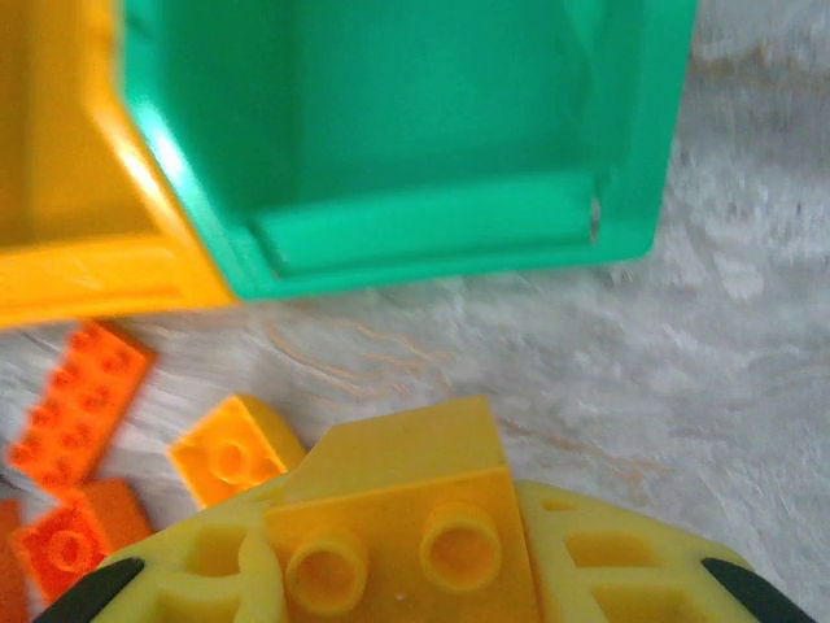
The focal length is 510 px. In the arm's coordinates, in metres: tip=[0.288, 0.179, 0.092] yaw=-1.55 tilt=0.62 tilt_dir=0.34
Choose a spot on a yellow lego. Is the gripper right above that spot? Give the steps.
Yellow lego: at (402, 545)
Going straight down, the gripper lands at: (422, 503)
Gap right in the picture ≈ 0.005 m (measured in the arm's xy plane; from this camera angle, the point appears left of the landing spot)
Gap up in the picture ≈ 0.002 m
Picture right, in the arm's axes = (cos(yaw), sin(yaw)) = (cos(-1.55), sin(-1.55)) = (0.021, -1.000)
Picture up, in the arm's axes = (-sin(yaw), cos(yaw)) = (1.000, 0.021)
Move = gap right × picture right + gap up × picture up = 0.005 × (0.021, -1.000) + 0.002 × (1.000, 0.021) = (0.002, -0.005) m
Goal = tip + move = (0.288, 0.179) + (0.002, -0.005) = (0.290, 0.174) m
Distance to move = √(0.002² + (-0.005)²) = 0.005 m
Lined up (within 0.02 m)? 0.005 < 0.02, so yes
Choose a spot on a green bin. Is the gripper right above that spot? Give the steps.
Green bin: at (389, 130)
Going straight down, the gripper lands at: (422, 503)
Gap right in the picture ≈ -0.024 m
Gap up in the picture ≈ 0.112 m
Picture right, in the arm's axes = (cos(yaw), sin(yaw)) = (cos(-1.55), sin(-1.55)) = (0.021, -1.000)
Picture up, in the arm's axes = (-sin(yaw), cos(yaw)) = (1.000, 0.021)
Move = gap right × picture right + gap up × picture up = -0.024 × (0.021, -1.000) + 0.112 × (1.000, 0.021) = (0.111, 0.026) m
Goal = tip + move = (0.288, 0.179) + (0.111, 0.026) = (0.399, 0.205) m
Distance to move = √(0.111² + 0.026²) = 0.114 m
Lined up (within 0.02 m)? 0.114 ≥ 0.02, so no
